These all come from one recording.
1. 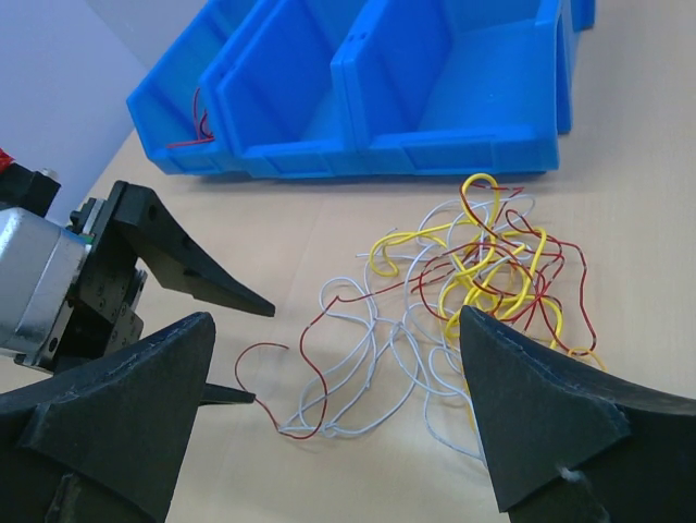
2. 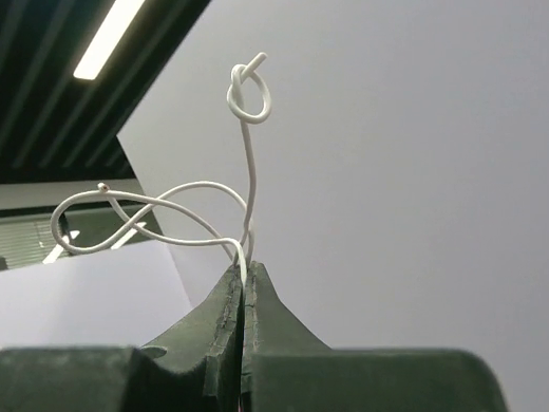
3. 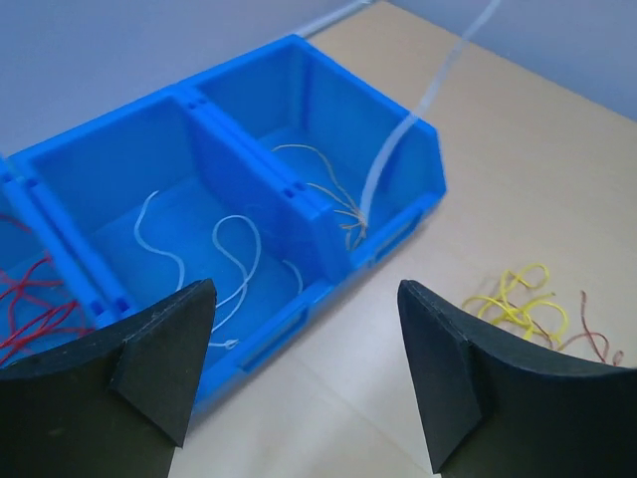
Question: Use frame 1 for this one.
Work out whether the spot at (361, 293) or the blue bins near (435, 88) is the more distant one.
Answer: The blue bins near (435, 88)

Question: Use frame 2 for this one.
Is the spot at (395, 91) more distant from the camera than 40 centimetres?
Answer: Yes

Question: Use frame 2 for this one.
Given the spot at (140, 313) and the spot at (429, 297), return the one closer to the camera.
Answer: The spot at (429, 297)

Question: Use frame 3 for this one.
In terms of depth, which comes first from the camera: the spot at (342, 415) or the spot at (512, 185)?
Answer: The spot at (342, 415)

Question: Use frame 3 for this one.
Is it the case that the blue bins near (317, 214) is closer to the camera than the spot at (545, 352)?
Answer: No

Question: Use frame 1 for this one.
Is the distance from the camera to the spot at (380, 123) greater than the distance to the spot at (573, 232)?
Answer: Yes

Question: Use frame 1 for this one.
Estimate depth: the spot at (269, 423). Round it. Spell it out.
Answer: Thirty-two centimetres

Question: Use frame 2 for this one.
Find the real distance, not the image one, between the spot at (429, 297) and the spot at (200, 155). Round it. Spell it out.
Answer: Forty-six centimetres

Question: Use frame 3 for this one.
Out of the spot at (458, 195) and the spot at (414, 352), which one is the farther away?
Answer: The spot at (458, 195)

